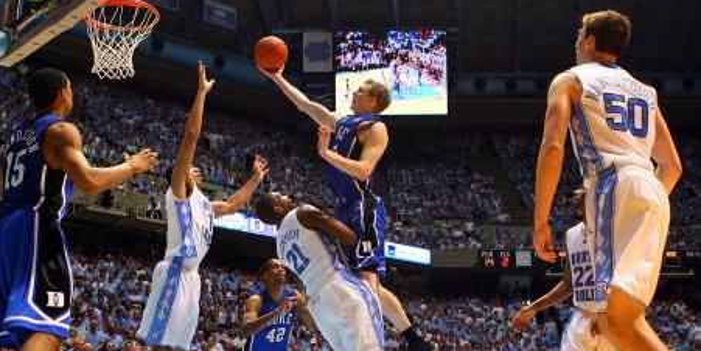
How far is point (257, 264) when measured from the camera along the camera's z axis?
92.8 ft

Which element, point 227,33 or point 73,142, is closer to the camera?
point 73,142

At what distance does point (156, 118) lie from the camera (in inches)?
1168

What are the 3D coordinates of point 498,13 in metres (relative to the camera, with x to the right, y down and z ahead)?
(5.53, -6.09, 32.56)

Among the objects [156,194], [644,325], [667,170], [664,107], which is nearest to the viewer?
[644,325]

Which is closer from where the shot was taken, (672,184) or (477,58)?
(672,184)

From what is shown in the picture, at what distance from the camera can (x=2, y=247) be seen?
433 centimetres

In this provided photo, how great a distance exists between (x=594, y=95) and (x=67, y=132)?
263 cm

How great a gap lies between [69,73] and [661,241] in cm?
2764

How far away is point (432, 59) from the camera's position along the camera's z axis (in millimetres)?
29612

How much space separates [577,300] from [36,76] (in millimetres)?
3611

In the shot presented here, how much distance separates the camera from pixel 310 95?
97.1 feet

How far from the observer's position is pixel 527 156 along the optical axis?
3553cm

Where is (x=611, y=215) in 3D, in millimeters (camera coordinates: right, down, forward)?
(1204, 183, 4008)

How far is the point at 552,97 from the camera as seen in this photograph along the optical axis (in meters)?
4.26

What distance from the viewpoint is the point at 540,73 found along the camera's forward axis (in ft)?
111

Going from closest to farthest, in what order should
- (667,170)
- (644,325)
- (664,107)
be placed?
(644,325) < (667,170) < (664,107)

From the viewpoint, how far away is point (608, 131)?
421cm

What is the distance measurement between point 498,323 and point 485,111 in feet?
37.3

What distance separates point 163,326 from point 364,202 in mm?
1666

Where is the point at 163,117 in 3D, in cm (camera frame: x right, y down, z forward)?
(-653, -204, 3025)

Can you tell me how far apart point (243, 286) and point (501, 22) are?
52.0ft

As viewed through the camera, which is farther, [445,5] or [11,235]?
[445,5]
